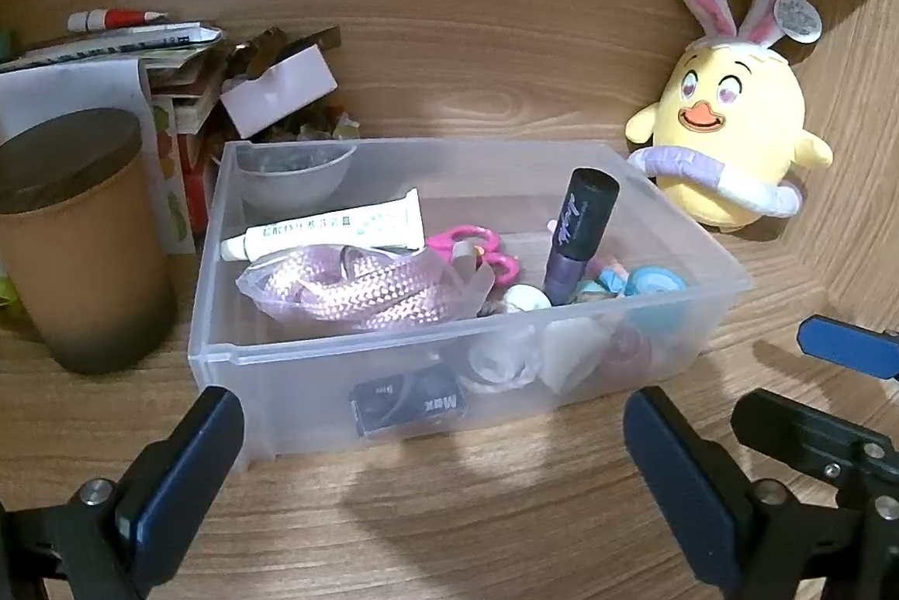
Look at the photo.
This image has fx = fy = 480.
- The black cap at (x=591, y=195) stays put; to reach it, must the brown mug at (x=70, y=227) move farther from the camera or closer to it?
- farther
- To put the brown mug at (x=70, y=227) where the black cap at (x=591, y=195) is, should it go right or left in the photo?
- right
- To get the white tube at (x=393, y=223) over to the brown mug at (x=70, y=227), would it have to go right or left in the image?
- left
